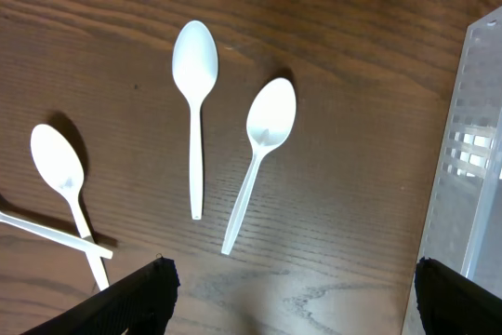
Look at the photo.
<question>How far past the fingertips, in the pointing direction, is the white spoon at pixel (59, 166), in mm?</question>
<answer>159</answer>
<question>Would the gripper have to move left or right to meet the white spoon at pixel (59, 166)?</question>
<answer>left</answer>
